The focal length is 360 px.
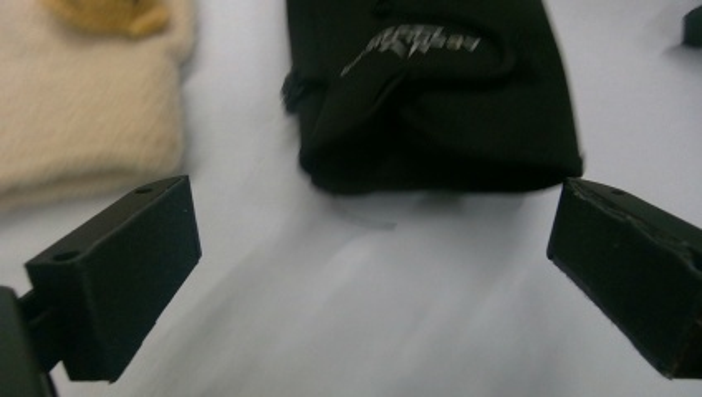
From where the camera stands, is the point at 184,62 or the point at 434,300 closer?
the point at 434,300

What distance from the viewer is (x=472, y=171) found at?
0.374 feet

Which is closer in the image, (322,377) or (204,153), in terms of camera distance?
(322,377)

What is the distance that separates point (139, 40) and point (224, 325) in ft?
0.389

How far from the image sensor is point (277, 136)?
14.7 centimetres

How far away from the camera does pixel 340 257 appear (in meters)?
0.128

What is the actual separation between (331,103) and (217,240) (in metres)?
0.063

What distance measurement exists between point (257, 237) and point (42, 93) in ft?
0.296

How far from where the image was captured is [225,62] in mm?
162

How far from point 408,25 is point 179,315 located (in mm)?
125

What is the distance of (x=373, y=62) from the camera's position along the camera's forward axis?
0.115m

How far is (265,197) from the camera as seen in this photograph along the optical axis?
136 mm

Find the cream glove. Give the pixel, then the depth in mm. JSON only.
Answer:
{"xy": [85, 116], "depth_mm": 121}

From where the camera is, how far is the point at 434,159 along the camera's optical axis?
113mm

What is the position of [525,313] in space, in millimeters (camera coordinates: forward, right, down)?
(124, 61, 40)

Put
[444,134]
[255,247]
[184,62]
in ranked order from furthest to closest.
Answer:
[184,62]
[255,247]
[444,134]

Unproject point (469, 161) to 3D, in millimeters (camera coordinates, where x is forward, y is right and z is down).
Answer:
(110, 36, -11)

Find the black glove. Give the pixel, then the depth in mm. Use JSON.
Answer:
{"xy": [434, 100], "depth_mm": 112}

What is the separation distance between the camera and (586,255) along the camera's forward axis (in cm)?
6.9
